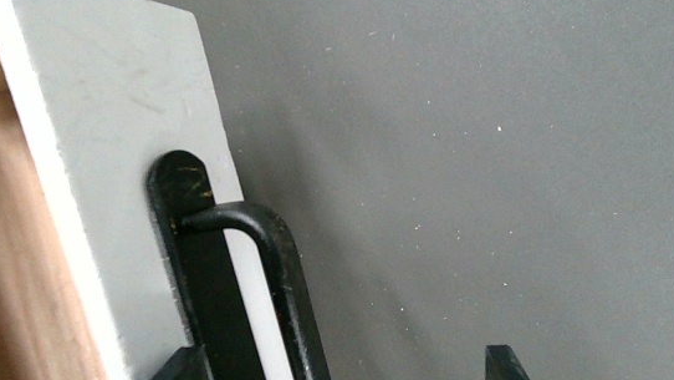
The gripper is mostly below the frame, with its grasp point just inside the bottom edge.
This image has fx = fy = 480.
depth from camera for the black bar handle located at (286, 303)
(Unit: centimetres)
About 15.9 cm.

What's the left-right and up-down distance between where the gripper is pointing and the black bar handle located at (286, 303)? (Unit: centimetres)
1.9 cm left and 2.7 cm up.

